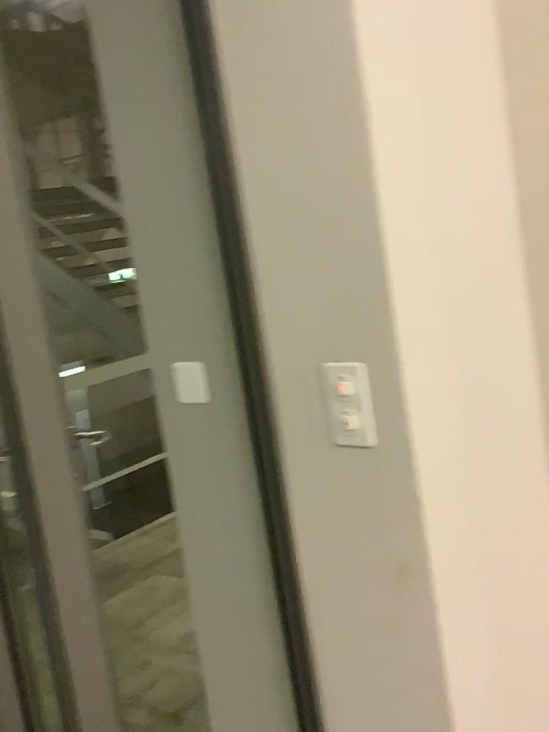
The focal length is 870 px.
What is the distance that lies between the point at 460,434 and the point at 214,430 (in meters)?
0.51

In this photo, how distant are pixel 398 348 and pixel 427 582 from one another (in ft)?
1.26

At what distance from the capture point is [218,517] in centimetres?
176

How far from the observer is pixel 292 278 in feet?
4.88

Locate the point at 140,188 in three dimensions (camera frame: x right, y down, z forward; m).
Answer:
(-0.26, -0.35, 1.70)

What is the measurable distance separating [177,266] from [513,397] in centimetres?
67

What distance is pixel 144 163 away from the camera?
5.51ft

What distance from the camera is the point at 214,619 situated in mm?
1828

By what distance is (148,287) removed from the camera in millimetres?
1721

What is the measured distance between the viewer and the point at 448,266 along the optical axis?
4.57ft

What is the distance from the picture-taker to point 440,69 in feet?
4.54

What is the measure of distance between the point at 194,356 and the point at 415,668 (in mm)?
690

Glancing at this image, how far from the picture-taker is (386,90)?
129 centimetres

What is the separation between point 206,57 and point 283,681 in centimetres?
120

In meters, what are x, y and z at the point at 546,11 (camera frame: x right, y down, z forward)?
(0.49, -0.64, 1.55)

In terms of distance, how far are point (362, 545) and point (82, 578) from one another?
0.50 metres

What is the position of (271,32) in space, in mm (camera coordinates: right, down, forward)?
(-5, -545, 1397)

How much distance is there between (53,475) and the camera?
1.25m
